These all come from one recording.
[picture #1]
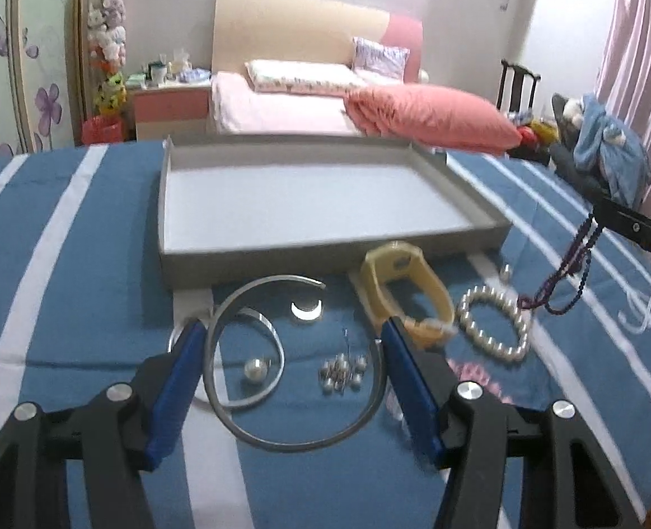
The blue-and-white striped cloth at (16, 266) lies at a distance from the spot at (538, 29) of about 3.519 meters.
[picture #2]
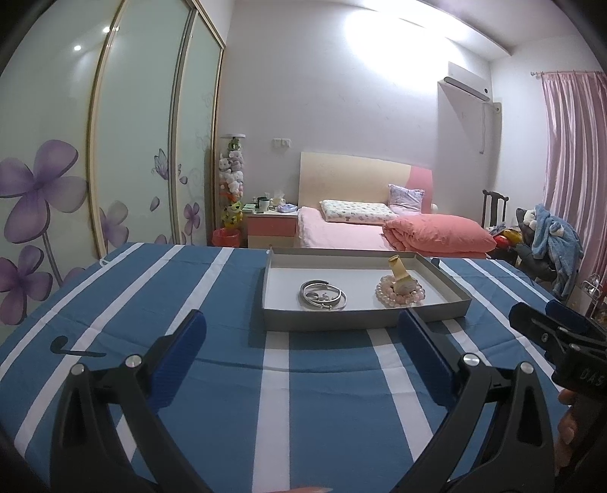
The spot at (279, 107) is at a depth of 2.031 meters.
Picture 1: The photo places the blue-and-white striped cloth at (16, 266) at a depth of 0.198 meters.
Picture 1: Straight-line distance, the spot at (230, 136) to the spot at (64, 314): 0.268 meters.
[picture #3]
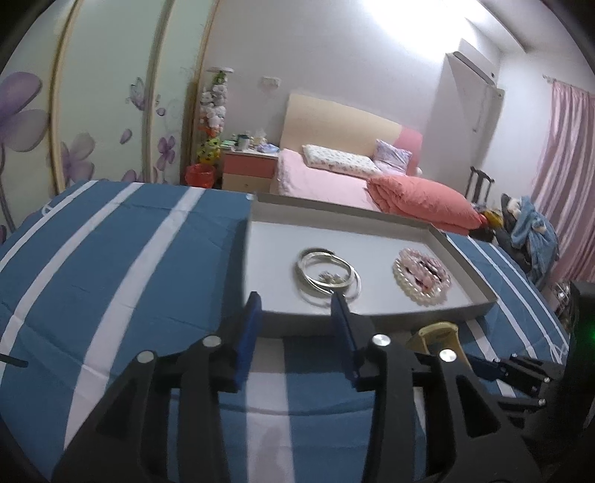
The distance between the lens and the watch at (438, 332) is 0.168 meters.
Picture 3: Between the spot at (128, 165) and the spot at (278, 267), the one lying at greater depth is the spot at (128, 165).
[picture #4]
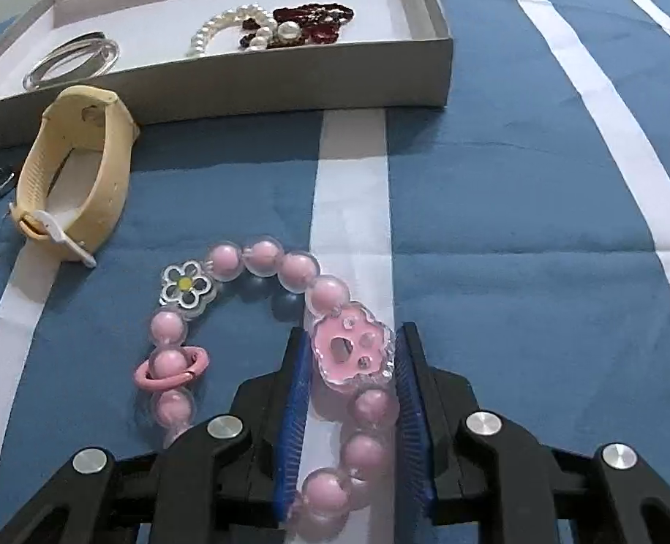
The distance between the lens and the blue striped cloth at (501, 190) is 0.163 meters.
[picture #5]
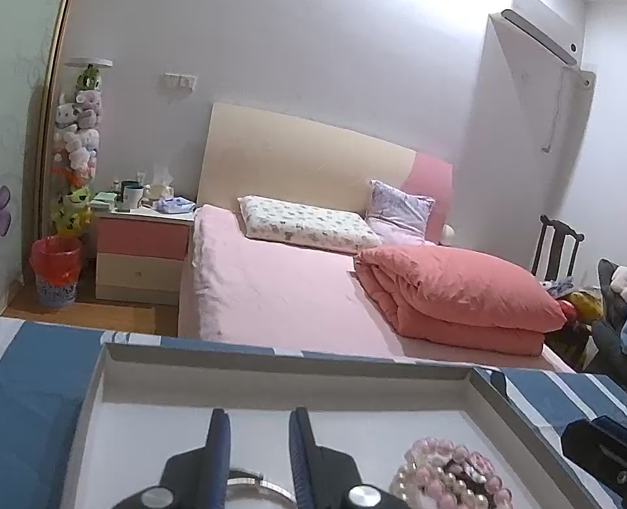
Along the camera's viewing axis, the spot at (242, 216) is 2.060 meters out.
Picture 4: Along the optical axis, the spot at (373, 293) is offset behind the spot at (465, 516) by 0.075 meters.
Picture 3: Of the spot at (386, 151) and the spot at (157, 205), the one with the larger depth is the spot at (386, 151).
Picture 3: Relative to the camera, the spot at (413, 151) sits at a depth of 2.113 meters.
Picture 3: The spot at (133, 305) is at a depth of 0.158 meters.
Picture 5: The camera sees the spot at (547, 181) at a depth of 2.786 meters.
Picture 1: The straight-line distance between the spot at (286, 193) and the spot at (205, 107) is 1.722 meters.
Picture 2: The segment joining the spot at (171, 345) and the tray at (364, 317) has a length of 0.251 meters.
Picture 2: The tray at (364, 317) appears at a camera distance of 0.283 meters.
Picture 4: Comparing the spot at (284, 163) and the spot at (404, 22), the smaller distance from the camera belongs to the spot at (284, 163).
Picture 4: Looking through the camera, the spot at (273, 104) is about 0.193 meters away.
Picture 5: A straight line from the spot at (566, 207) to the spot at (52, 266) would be 3.436 meters long.
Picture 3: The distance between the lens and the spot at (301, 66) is 1.660 meters.
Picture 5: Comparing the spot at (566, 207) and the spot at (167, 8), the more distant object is the spot at (566, 207).
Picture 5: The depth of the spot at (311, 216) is 1.992 meters.
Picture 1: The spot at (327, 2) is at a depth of 1.757 meters.
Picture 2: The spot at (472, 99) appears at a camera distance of 1.970 meters.
